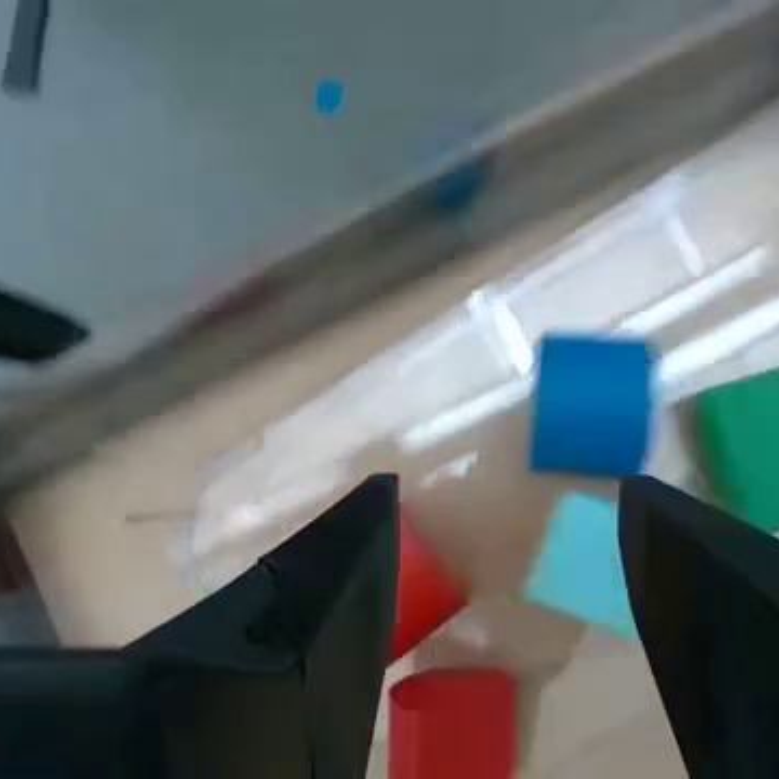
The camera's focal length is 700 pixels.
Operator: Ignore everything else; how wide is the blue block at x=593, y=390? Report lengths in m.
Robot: Looks like 0.030 m.
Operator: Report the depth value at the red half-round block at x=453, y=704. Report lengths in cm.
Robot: It's roughly 18.3 cm from the lens.
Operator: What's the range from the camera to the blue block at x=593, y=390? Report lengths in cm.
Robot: Its depth is about 17.9 cm.
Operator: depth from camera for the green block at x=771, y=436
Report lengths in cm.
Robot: Looks like 17.2 cm.
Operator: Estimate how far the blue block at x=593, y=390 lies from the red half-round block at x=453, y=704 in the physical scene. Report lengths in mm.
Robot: Estimated: 90 mm.
